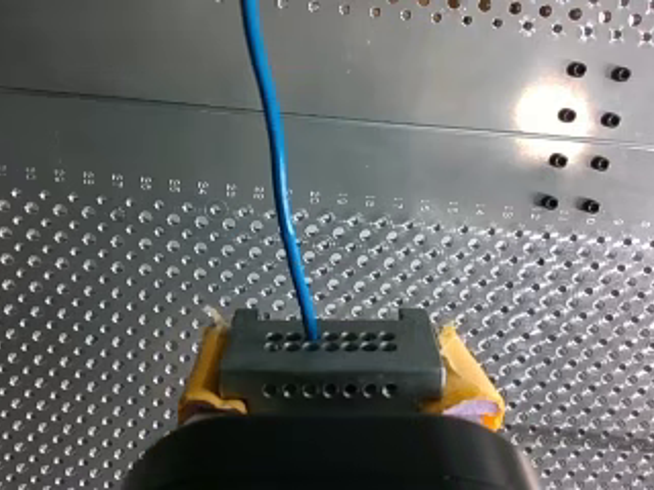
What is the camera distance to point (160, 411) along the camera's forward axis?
0.486 m

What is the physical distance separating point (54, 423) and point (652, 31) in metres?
0.522

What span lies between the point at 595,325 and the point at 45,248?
0.415 m

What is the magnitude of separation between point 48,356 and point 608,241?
42.9 cm

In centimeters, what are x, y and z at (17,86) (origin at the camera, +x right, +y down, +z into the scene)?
(-20.8, -10.6, 41.6)

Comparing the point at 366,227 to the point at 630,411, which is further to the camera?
the point at 630,411

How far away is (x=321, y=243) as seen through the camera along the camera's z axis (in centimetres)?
45.2

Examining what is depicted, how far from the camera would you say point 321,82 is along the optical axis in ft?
1.373

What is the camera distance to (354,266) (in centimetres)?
45.5

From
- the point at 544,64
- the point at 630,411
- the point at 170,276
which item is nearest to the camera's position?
the point at 544,64

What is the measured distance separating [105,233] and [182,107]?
109 mm

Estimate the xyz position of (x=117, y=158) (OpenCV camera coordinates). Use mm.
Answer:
(-146, -61, 430)

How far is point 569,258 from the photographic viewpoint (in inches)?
17.94

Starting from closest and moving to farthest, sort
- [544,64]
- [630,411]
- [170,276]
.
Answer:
[544,64]
[170,276]
[630,411]

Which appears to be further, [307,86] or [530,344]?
[530,344]

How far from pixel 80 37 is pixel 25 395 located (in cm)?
27.5

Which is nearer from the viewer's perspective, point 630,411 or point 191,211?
point 191,211

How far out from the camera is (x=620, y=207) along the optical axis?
0.445 meters

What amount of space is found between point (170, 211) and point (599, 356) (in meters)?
0.344

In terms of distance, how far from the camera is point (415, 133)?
428mm

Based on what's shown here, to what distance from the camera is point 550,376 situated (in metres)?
0.483

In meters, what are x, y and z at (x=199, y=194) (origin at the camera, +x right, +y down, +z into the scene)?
(-0.091, -0.036, 0.439)

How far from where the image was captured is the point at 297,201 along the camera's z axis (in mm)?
441
